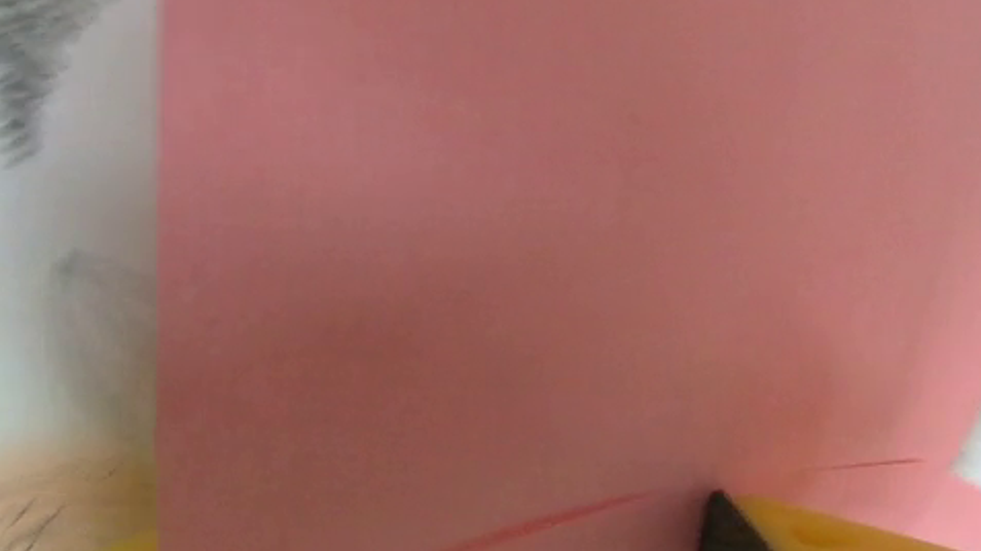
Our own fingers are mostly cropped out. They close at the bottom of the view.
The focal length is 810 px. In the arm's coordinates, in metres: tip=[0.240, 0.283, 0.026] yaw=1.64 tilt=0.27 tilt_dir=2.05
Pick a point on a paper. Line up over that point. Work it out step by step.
Paper: at (624, 85)
Spot straight below the gripper: (500, 533)
Error right in the picture ≈ 0.016 m
Error up in the picture ≈ 0.050 m
Picture right, in the arm's axes = (cos(yaw), sin(yaw)) = (cos(1.64), sin(1.64)) = (-0.069, 0.998)
Picture up, in the arm's axes = (-sin(yaw), cos(yaw)) = (-0.998, -0.069)
Move = error right × picture right + error up × picture up = 0.016 × (-0.069, 0.998) + 0.050 × (-0.998, -0.069) = (-0.051, 0.013) m
Target = tip + move = (0.240, 0.283) + (-0.051, 0.013) = (0.189, 0.296) m
Length of the move = √((-0.051)² + 0.013²) = 0.053 m
Already lined up (within 0.02 m)? 0.053 ≥ 0.02, so no
